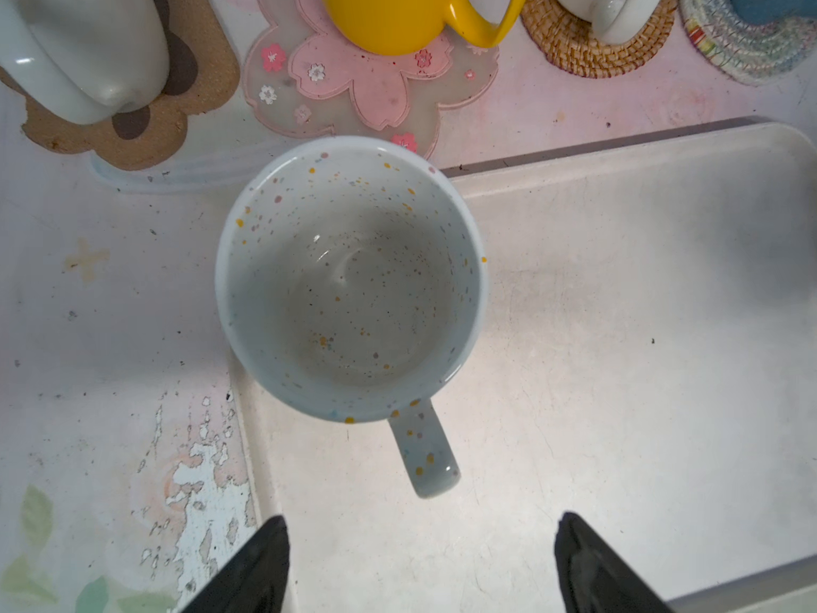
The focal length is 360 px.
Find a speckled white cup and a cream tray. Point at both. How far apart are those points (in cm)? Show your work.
Speckled white cup: pixel (349, 284), depth ≈ 20.5 cm
Cream tray: pixel (641, 362), depth ≈ 22.4 cm
Gap across the image ≈ 18.5 cm
Depth gap = 22.4 − 20.5 = 1.9 cm
Total distance = √(gap across the image² + depth gap²) = √(18.5² + 1.9²) = 18.6 cm
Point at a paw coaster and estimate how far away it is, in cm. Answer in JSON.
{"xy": [145, 136], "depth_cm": 20.0}
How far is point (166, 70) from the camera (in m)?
0.200
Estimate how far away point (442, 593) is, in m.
0.208
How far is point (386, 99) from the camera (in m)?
0.216
